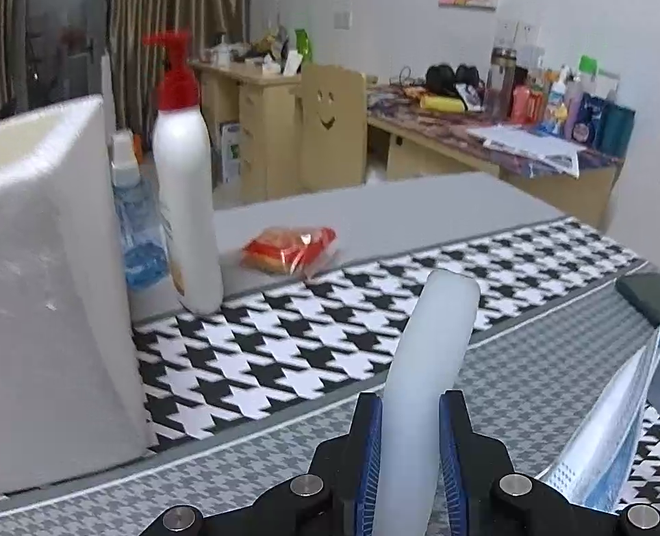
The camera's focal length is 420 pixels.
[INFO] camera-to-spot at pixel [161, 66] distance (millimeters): 3017
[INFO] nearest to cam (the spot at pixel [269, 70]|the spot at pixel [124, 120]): spot at pixel [269, 70]
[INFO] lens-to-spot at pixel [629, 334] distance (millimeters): 293
